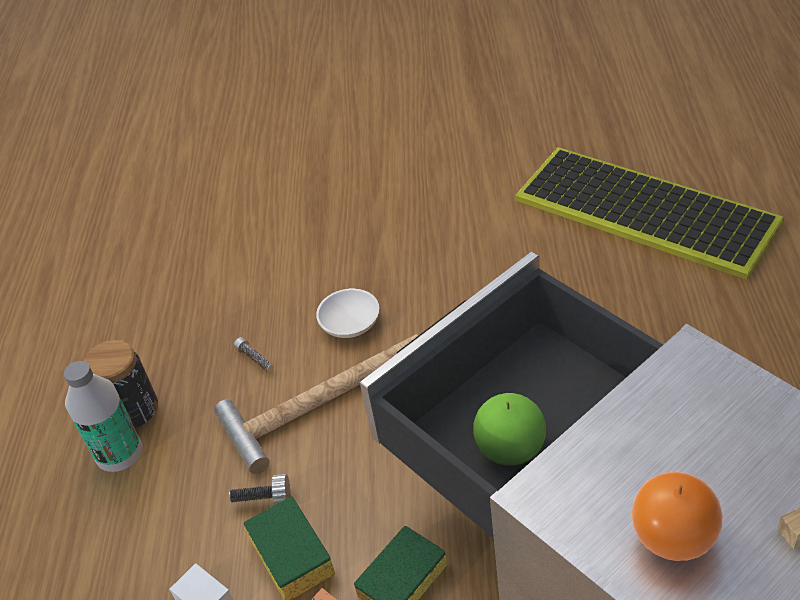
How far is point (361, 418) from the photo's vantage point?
130.2 cm

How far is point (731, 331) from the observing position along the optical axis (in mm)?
1331

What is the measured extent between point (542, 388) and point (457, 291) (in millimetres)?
320

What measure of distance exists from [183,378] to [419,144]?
0.56m

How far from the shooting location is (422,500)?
1207 millimetres

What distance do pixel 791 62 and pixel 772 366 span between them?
67.4 cm

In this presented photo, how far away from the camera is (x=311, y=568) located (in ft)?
3.67

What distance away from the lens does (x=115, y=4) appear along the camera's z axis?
2131 millimetres

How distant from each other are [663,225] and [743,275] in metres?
0.14

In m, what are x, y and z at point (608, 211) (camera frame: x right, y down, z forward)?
(0.301, -0.128, 1.497)

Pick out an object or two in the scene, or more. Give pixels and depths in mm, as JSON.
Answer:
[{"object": "keyboard", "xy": [652, 211], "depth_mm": 1482}, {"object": "bottle", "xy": [101, 418], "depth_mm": 1219}]

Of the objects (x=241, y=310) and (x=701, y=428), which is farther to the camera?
(x=241, y=310)

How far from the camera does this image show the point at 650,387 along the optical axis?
99.9 cm

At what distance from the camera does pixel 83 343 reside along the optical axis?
4.765 ft

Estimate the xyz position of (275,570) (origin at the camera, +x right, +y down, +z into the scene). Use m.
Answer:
(-0.135, 0.293, 1.122)

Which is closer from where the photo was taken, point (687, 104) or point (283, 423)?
point (283, 423)

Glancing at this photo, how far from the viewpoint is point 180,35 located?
2.01 m

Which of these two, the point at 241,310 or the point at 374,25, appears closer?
the point at 241,310
